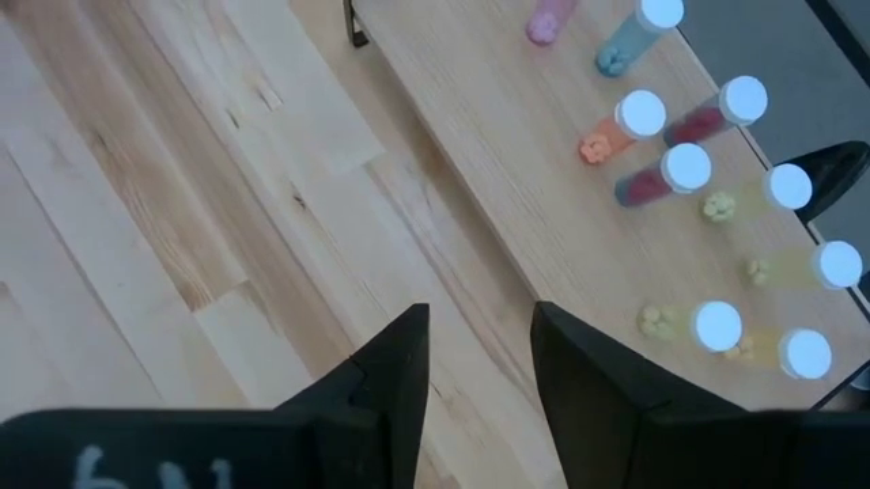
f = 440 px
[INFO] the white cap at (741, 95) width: 2.8 centimeters
